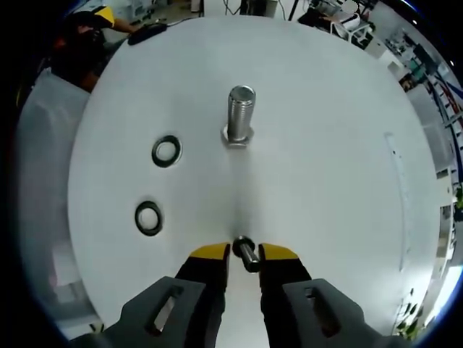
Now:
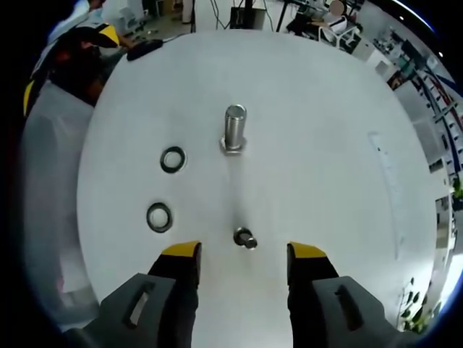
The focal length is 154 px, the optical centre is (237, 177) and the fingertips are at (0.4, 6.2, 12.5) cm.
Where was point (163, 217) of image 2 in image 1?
[153, 218]
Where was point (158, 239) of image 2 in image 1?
[148, 243]
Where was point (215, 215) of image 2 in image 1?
[213, 219]
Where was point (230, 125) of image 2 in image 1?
[234, 110]
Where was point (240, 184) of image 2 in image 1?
[244, 183]
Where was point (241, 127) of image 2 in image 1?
[248, 114]
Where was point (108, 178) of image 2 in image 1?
[97, 170]
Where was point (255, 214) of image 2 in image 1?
[259, 219]
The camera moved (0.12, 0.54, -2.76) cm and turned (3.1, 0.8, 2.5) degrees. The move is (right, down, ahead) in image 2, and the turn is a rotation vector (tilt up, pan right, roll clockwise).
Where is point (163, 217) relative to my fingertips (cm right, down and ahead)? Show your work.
Same point in image 1: (153, 218)
Lens distortion: noticeable, but triangulation still works here
Corrected for the turn = (153, 218) rotated by (-3.1, -0.8, -2.5) degrees = (151, 231)
Disparity in y = 231 - 217 = 14 px
Pixels from centre = 231 - 177 = 54 px
Depth = (focal length * move down - pixels from centre * move ahead) / disparity = (154 * 0.54 - 54 * (-2.76)) / 14 = (83.16 - (-149.04)) / 14 = 232.2 / 14 = 16.6 cm
Right of the camera ~ -9.0 cm
Down from the camera ~ 4.9 cm
From the fingertips = (right, down, depth) - fingertips = (-9.0, 4.9, 16.6) - (0.4, 6.2, 12.5) = (-9.4, -1.3, 4.1) cm
Between the fingers? no
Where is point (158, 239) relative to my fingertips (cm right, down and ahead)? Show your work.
Same point in image 1: (148, 243)
Lens distortion: too large to triangulate
Depth ~ 14.9 cm
Right of the camera ~ -9.0 cm
Down from the camera ~ 7.1 cm
From the fingertips = (right, down, depth) - fingertips = (-9.0, 7.1, 14.9) - (0.4, 6.2, 12.5) = (-9.4, 0.9, 2.4) cm
Between the fingers? no
